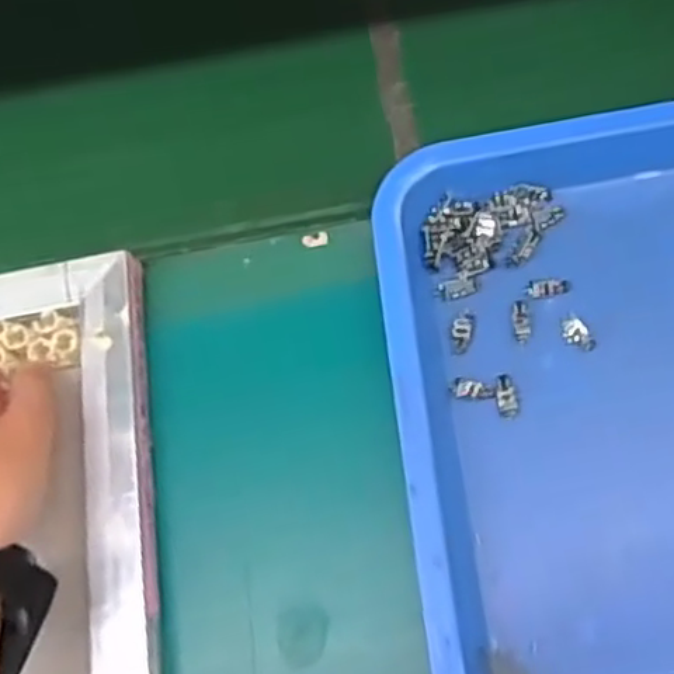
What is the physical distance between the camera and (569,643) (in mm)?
436

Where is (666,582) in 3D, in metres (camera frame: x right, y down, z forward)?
(0.176, 0.131, 0.433)

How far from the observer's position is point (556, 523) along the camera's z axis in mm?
456

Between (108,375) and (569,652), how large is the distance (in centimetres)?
30.0

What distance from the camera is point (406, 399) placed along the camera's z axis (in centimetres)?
46.3

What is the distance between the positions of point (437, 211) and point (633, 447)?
184mm

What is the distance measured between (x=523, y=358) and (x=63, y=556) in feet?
0.909

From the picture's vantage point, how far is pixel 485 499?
1.532 ft

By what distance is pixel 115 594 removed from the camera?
486 millimetres

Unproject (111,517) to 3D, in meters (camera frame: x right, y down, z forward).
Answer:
(-0.115, 0.097, 0.499)

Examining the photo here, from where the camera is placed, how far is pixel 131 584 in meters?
0.486

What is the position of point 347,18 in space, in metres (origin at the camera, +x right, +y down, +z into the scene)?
(0.015, -0.282, 0.774)

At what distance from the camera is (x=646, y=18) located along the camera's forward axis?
0.715 m

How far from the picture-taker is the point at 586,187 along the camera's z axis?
20.17 inches

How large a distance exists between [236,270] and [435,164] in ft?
0.460

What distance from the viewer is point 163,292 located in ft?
1.833

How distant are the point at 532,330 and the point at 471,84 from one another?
371 mm
